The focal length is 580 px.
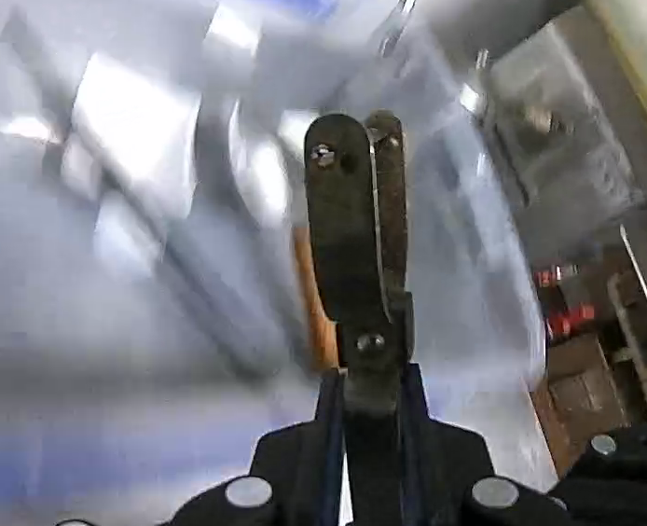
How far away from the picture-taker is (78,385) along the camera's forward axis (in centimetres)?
28.0

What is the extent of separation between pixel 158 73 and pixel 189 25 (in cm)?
7.1

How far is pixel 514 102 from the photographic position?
1.951 feet

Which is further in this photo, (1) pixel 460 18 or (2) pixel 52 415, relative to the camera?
(1) pixel 460 18

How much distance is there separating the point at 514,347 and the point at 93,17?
0.384 meters

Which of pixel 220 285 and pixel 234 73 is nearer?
pixel 220 285

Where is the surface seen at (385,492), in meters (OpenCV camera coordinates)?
(0.012, 0.048, 0.114)

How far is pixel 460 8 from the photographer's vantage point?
0.557 meters

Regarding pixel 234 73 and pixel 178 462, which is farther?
pixel 234 73

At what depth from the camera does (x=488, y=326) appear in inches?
14.60

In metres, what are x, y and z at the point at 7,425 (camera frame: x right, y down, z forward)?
(-0.157, 0.080, 0.245)

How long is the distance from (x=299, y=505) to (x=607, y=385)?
2387 millimetres

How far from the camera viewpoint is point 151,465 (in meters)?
0.287

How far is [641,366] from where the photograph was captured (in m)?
1.960

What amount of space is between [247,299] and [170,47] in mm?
212

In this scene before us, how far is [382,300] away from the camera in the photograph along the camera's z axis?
4.12 inches

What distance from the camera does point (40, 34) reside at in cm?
34.6

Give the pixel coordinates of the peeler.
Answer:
(318, 307)
